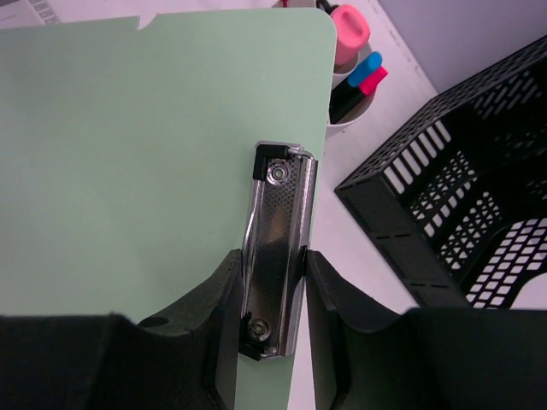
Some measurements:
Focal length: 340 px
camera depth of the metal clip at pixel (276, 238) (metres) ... 0.13
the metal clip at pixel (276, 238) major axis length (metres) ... 0.08
